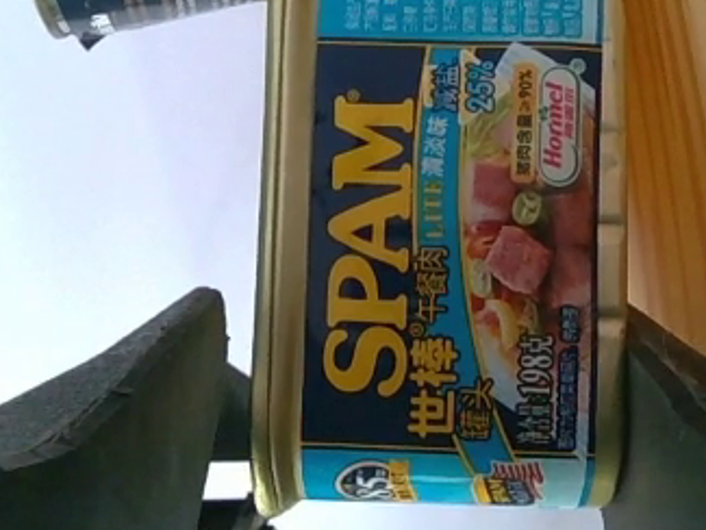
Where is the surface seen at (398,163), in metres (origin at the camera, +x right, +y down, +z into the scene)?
(0.006, -0.014, 0.117)

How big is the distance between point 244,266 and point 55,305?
170mm

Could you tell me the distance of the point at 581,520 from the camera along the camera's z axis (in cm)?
84.3

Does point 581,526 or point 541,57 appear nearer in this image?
point 541,57

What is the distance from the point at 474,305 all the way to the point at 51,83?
0.743 m

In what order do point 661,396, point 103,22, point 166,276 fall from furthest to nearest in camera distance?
point 166,276 → point 103,22 → point 661,396

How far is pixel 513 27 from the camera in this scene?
117mm

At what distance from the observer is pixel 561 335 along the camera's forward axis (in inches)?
4.50

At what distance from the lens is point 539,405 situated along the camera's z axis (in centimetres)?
11.5

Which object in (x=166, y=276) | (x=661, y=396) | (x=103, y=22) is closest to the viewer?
(x=661, y=396)

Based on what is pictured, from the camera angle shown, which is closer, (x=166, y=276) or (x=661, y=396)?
(x=661, y=396)

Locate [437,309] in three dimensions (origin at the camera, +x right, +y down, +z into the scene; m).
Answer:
(0.012, 0.006, 0.116)

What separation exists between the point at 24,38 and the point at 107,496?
769 mm

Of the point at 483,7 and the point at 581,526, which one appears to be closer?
the point at 483,7

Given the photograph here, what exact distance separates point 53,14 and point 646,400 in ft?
0.560

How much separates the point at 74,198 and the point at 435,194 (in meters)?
0.717

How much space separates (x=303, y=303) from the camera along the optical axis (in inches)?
4.67

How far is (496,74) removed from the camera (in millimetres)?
117

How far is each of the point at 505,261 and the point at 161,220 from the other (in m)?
0.706

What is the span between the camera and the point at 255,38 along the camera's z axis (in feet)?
2.631

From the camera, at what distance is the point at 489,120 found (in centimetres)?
11.6

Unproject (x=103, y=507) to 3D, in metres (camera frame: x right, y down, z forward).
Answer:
(-0.025, 0.025, 0.090)

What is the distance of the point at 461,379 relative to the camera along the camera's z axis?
0.380 ft
